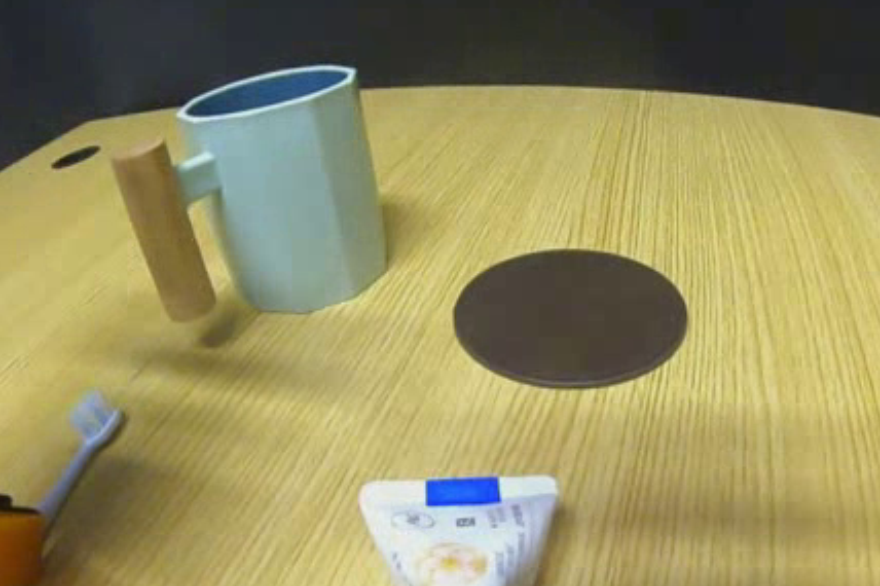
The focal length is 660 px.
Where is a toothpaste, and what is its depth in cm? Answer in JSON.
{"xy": [461, 550], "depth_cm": 15.1}
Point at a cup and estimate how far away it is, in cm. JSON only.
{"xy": [284, 190], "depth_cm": 23.4}
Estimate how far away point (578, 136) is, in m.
0.403
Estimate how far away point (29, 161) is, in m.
0.580
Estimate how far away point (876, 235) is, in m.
0.285
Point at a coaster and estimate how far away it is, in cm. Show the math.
Position in the image: (570, 317)
Endpoints: (453, 319), (689, 319)
Size in pixels = 689 - 453 = 236 px
Actual size ≈ 9.3 cm
Depth = focal length · actual size / size in pixels = 660 · 9.3 / 236 = 26.0 cm
